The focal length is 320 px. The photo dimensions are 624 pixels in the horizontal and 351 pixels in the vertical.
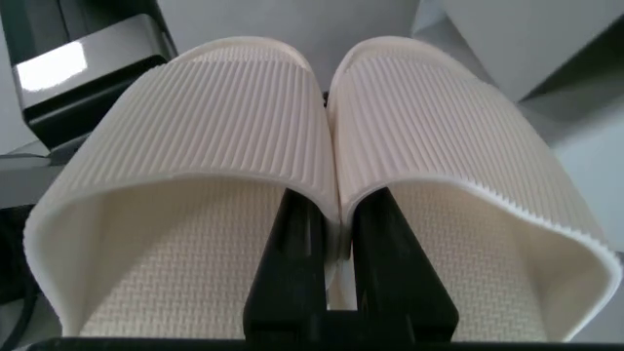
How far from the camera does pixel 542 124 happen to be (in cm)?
49.8

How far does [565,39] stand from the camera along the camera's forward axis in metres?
0.448

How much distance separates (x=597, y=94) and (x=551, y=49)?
0.371ft

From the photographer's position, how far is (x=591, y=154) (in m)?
0.471

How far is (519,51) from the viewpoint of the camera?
50.6 centimetres

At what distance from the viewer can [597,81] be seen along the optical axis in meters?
0.498

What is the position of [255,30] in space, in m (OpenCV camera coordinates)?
(-0.131, -0.346, 0.761)

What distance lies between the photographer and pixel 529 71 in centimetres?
50.5

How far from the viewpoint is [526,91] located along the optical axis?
51.9 centimetres

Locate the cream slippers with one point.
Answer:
[196, 127]

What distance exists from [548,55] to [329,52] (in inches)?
16.13

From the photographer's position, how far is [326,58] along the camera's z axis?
0.713 m

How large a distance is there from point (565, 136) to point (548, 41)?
0.481ft

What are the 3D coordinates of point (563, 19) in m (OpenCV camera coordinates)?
(0.355, -0.218, 0.445)
